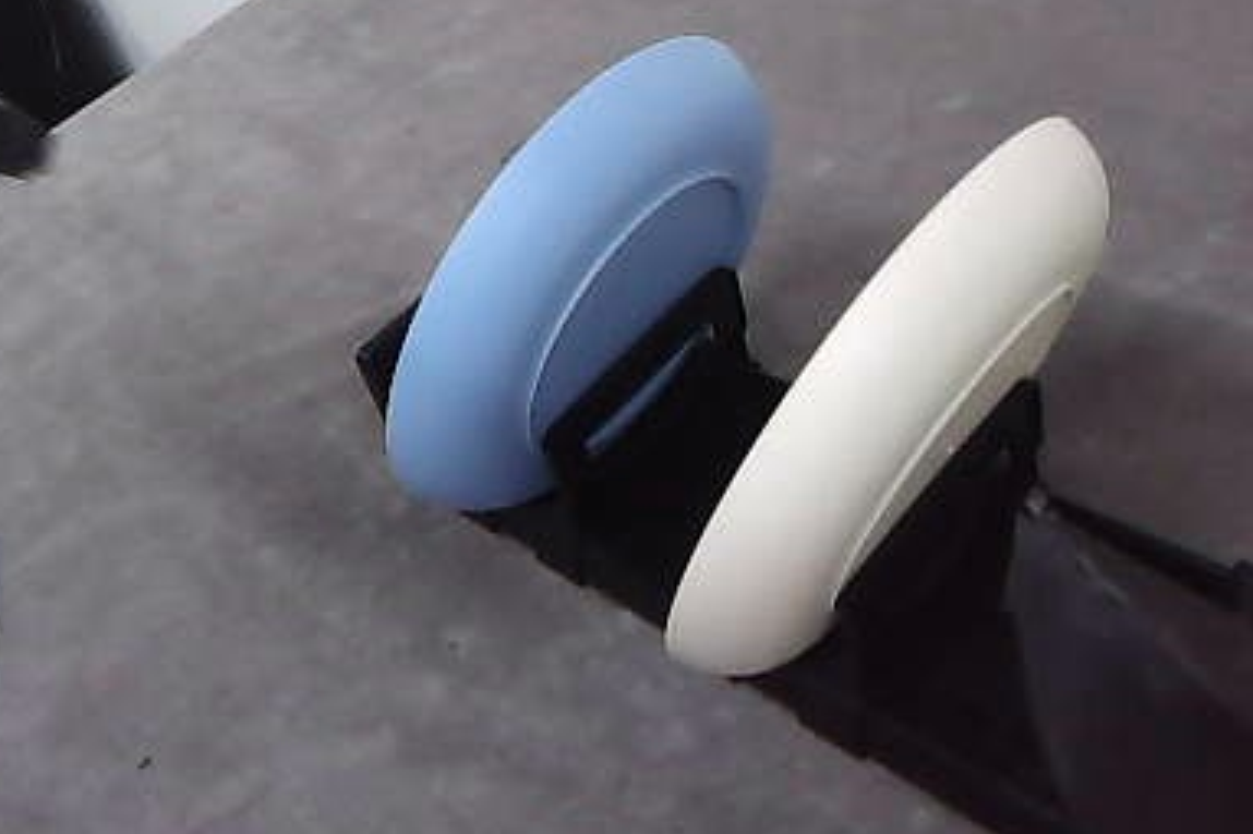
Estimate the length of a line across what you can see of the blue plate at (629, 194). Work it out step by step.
Physical size: about 18.7 cm
Edge pixels: (400, 476), (744, 69)
Size in the image = sqrt((744 - 400)^2 + (476 - 69)^2) = 533 px
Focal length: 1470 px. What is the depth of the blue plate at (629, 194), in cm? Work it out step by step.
Distance from the camera = focal length * physical size / size in the image = 1470 * 18.7 / 533 = 51.6 cm
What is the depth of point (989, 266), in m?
0.363
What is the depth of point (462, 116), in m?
0.861
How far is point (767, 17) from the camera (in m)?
0.850
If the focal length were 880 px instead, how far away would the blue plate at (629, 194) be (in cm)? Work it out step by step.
Distance from the camera = focal length * physical size / size in the image = 880 * 18.7 / 533 = 30.9 cm
